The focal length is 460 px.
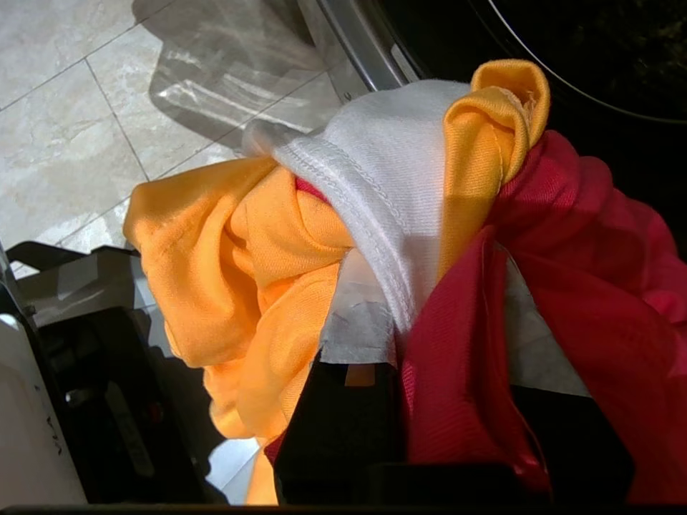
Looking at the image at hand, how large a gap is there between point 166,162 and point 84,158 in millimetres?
172

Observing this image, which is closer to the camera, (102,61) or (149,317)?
(149,317)

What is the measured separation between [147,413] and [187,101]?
2.049ft

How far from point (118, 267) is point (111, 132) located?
18.67 inches

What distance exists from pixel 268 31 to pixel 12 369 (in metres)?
0.807

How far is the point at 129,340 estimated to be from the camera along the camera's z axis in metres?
0.592

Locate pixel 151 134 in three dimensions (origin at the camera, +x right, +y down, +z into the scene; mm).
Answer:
(-374, -242, 946)

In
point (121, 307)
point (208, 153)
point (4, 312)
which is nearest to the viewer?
point (4, 312)

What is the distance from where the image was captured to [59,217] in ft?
3.077

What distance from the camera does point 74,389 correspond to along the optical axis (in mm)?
604

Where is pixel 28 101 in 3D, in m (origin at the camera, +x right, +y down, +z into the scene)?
(-0.647, -0.323, 1.015)

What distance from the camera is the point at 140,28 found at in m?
1.015

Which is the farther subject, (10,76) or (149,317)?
(10,76)

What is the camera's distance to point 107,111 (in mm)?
977

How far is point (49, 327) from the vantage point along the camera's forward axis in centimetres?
61.1

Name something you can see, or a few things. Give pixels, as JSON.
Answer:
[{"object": "clothes", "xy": [428, 272]}]

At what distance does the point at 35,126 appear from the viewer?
99.7 centimetres

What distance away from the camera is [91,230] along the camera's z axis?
919 millimetres
